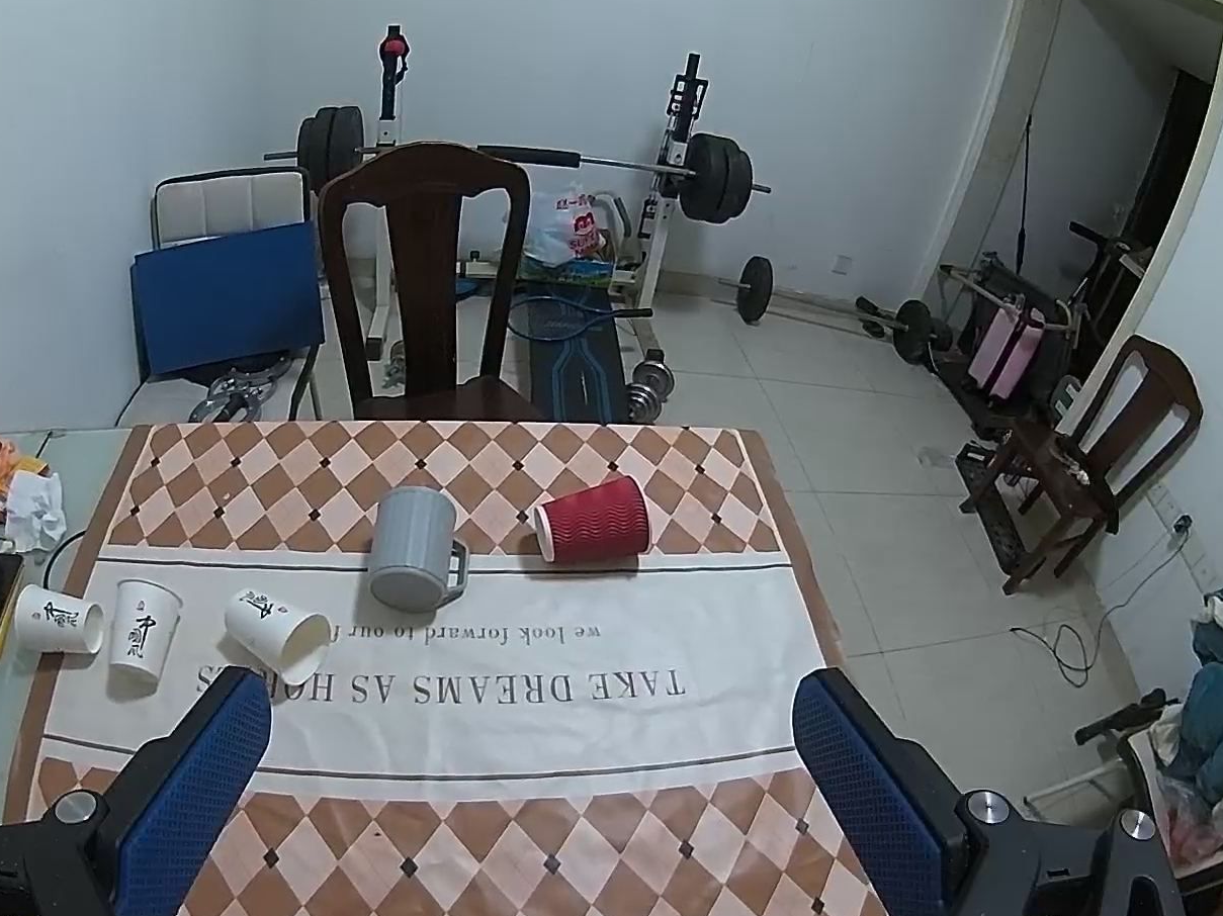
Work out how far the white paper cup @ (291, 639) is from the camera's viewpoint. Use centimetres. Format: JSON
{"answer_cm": 51.5}
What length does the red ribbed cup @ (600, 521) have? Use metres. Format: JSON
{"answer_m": 0.115}
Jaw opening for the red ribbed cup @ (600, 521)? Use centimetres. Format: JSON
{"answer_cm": 7.5}
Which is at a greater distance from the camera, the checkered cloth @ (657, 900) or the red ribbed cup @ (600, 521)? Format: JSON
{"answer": "red ribbed cup"}
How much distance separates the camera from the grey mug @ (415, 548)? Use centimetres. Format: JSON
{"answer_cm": 57.3}
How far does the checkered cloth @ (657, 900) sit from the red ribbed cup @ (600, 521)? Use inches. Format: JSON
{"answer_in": 14.6}
